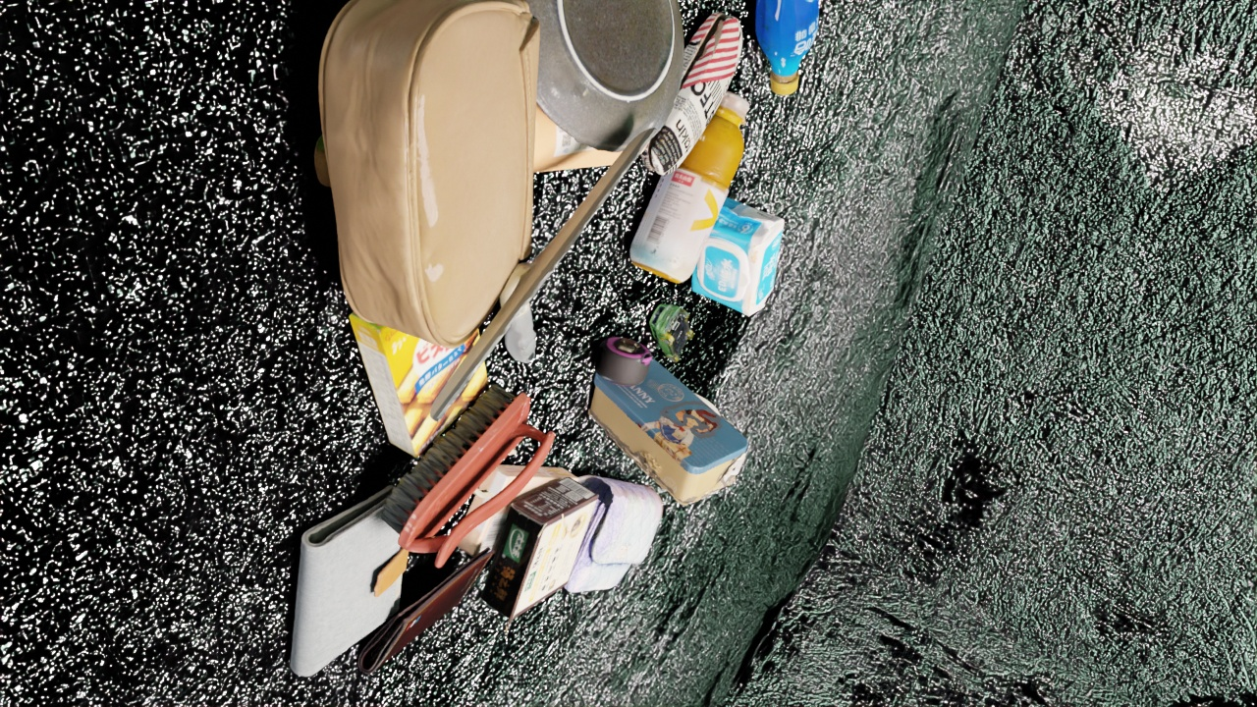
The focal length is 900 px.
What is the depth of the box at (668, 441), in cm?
95.3
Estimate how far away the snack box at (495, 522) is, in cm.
90.6
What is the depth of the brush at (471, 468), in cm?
68.9
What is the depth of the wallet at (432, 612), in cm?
80.5
